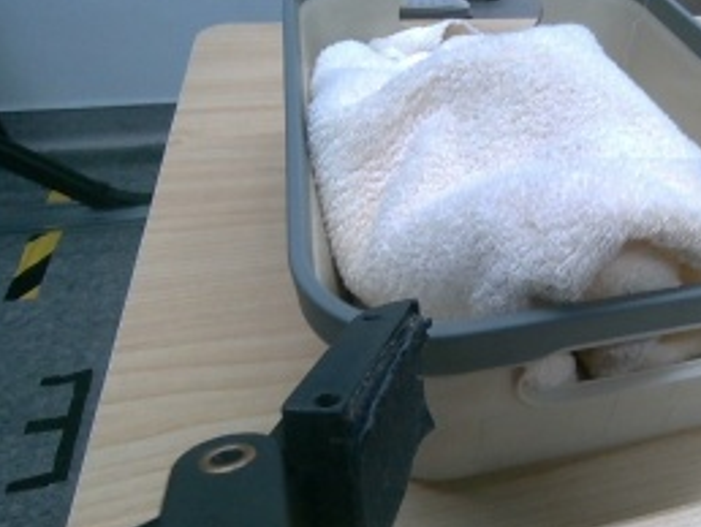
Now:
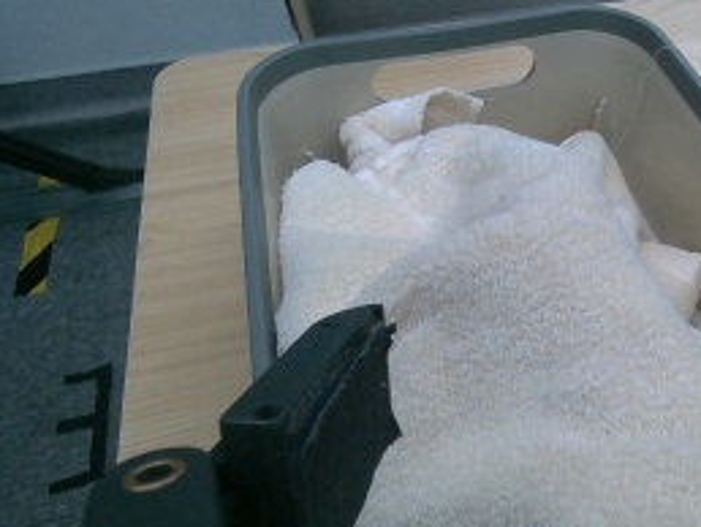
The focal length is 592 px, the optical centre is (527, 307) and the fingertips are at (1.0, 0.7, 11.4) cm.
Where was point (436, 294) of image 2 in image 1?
[453, 83]
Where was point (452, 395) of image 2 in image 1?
[462, 158]
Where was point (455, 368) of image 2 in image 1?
[465, 138]
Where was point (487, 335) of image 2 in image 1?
[496, 112]
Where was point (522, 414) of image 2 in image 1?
[523, 165]
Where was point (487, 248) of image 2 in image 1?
[500, 50]
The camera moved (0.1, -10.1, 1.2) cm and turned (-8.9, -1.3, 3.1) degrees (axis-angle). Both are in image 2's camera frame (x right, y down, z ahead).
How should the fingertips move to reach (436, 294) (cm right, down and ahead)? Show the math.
Match in image 1: (453, 83)
Lens distortion: small
With the camera's turn undone = (453, 83) rotated by (8.9, 1.3, -3.1) degrees = (446, -24)
Parallax in y = -24 - 294 = -318 px
Pixels from centre = -24 - 307 = -331 px
Depth = (focal length * move down - pixels from centre * move ahead) / parallax = (592 * (-10.1) - (-331) * 1.2) / (-318) = (-5979.2 - (-397.2)) / (-318) = -5582 / (-318) = 17.6 cm
Right of the camera = (x - centre x) * depth / focal length = (436 - 527) * 17.6 / 592 = -2.7 cm
Down from the camera = (y - centre y) * depth / focal length = (294 - 307) * 17.6 / 592 = -0.4 cm
Offset = (right, down, depth) - fingertips = (-2.7, -0.4, 17.6) - (1.0, 0.7, 11.4) = (-3.7, -1.1, 6.2) cm
Is that point where the fingertips would close? no
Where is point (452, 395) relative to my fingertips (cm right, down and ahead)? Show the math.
Match in image 1: (462, 158)
Lens distortion: small
With the camera's turn undone = (462, 158) rotated by (8.9, 1.3, -3.1) degrees = (462, 60)
Parallax in y = 60 - 395 = -335 px
Pixels from centre = 60 - 307 = -247 px
Depth = (focal length * move down - pixels from centre * move ahead) / parallax = (592 * (-10.1) - (-247) * 1.2) / (-335) = (-5979.2 - (-296.4)) / (-335) = -5682.8 / (-335) = 17.0 cm
Right of the camera = (x - centre x) * depth / focal length = (452 - 527) * 17.0 / 592 = -2.2 cm
Down from the camera = (y - centre y) * depth / focal length = (395 - 307) * 17.0 / 592 = 2.5 cm
Offset = (right, down, depth) - fingertips = (-2.2, 2.5, 17.0) - (1.0, 0.7, 11.4) = (-3.2, 1.8, 5.6) cm
Is that point where the fingertips would close? no
